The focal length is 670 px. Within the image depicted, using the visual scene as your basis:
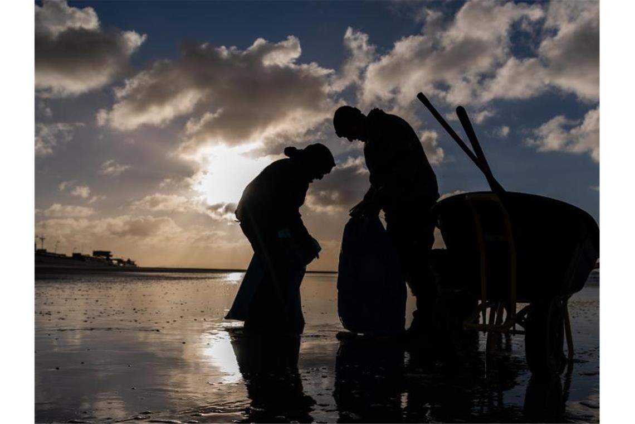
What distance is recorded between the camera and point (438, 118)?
486cm

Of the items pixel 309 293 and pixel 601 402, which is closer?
pixel 601 402

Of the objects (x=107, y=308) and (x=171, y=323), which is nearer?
(x=171, y=323)

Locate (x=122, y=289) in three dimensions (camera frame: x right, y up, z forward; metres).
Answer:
(-5.13, -2.05, 17.67)

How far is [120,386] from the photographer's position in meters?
3.82

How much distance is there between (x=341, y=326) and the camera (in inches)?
301

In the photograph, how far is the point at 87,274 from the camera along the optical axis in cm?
3672

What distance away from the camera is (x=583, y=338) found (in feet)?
21.3

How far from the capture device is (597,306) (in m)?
11.9

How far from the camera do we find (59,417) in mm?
3111

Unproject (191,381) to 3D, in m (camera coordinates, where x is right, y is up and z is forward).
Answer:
(-0.74, -1.00, 3.96)

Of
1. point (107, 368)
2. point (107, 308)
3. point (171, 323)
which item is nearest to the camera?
point (107, 368)

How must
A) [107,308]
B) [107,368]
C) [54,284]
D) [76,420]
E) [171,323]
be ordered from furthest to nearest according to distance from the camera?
1. [54,284]
2. [107,308]
3. [171,323]
4. [107,368]
5. [76,420]

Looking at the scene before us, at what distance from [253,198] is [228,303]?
5.60 m

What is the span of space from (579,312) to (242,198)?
5.92 m

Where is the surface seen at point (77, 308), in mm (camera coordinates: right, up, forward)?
(-3572, -1428, 9969)

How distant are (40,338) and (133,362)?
5.83 ft

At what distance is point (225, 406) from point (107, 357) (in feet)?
6.69

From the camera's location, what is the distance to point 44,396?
3549 mm

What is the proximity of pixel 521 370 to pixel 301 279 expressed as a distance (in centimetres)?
300

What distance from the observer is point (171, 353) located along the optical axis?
5172mm

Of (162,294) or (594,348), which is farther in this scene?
(162,294)

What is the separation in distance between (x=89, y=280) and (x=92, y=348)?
2186cm
